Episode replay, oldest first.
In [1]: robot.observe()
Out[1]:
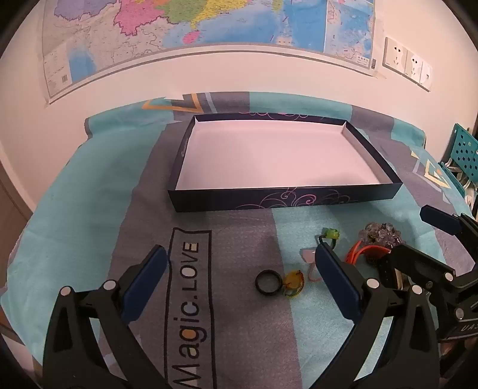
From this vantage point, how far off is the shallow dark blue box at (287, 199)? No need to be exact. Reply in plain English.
Measured from the camera, the shallow dark blue box at (287, 199) is 183 mm away.
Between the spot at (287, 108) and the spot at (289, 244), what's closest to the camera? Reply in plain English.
Between the spot at (287, 108) and the spot at (289, 244), the one more in the foreground is the spot at (289, 244).
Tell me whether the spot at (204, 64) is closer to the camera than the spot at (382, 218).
no
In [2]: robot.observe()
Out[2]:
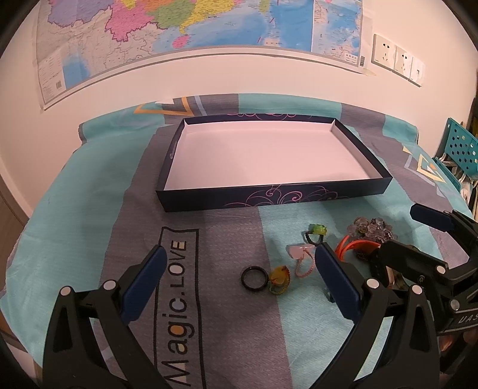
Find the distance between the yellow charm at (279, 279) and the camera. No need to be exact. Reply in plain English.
The yellow charm at (279, 279) lies at roughly 133 mm from the camera.
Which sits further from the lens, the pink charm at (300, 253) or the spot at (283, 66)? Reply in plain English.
Seen from the camera, of the spot at (283, 66) and the pink charm at (300, 253) the further one is the spot at (283, 66).
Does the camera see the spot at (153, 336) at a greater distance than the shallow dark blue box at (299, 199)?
no
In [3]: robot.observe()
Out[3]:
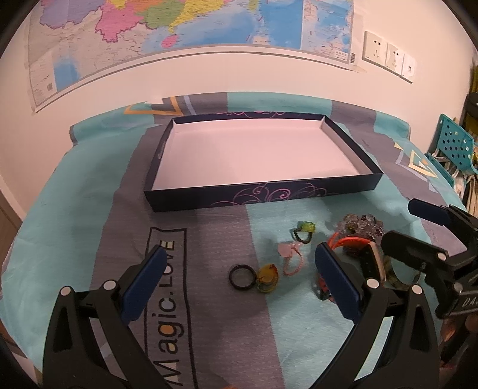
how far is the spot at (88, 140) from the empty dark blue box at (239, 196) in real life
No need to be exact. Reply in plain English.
Measured point to point, the empty dark blue box at (239, 196) and the spot at (88, 140) are 436 mm apart.
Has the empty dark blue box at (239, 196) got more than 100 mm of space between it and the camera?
yes
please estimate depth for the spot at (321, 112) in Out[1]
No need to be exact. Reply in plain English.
The depth of the spot at (321, 112) in Out[1] is 366 mm.
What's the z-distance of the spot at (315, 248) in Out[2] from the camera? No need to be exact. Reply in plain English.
The scene depth at the spot at (315, 248) in Out[2] is 161 mm.
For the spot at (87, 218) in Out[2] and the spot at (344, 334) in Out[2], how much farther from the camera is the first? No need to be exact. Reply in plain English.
The distance from the camera to the spot at (87, 218) in Out[2] exceeds that to the spot at (344, 334) in Out[2] by 78 mm.
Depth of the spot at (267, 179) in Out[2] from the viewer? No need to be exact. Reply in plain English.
The distance from the camera to the spot at (267, 179) in Out[2] comes out to 227 mm.
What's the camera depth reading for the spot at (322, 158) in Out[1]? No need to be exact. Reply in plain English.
The scene depth at the spot at (322, 158) in Out[1] is 260 mm.
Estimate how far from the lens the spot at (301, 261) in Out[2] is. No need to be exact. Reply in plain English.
By my estimate, the spot at (301, 261) in Out[2] is 152 mm from the camera.
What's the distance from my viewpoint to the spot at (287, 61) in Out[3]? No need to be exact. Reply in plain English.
The camera is separated from the spot at (287, 61) in Out[3] by 319 mm.
